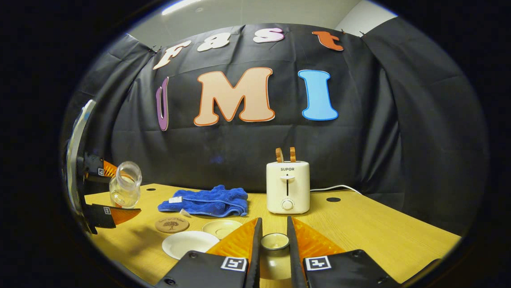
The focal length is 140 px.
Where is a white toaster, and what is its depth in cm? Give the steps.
Pixel: (286, 174)
Endpoints: (266, 187), (309, 187)
Size in the image = 309 - 266 = 43 px
Real size ~ 12.4 cm
Depth = focal length * real size / size in the image = 140 * 12.4 / 43 = 40.4 cm
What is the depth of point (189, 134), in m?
0.590
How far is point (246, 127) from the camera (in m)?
0.599
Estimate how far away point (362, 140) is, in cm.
56.2
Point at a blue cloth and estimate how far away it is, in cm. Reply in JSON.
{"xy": [220, 202], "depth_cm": 38.4}
